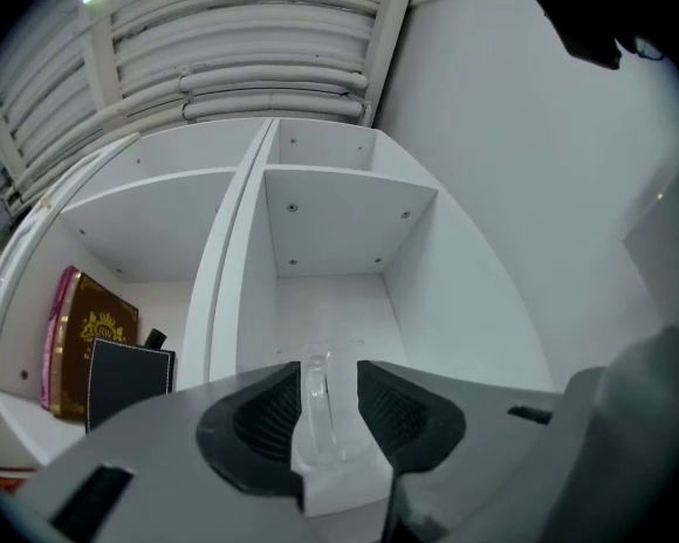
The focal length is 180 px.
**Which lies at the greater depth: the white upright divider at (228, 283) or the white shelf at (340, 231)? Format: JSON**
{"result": "white shelf"}

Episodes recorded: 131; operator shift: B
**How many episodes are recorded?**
131 episodes

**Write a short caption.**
A gripper holds a clear, handled container in front of a white shelving unit.

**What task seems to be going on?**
Handling a clear cup at a shelf

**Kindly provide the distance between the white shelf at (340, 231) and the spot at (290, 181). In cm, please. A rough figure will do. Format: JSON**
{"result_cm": 12}

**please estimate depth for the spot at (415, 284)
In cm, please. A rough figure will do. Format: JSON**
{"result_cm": 33}

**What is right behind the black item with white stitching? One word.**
Books

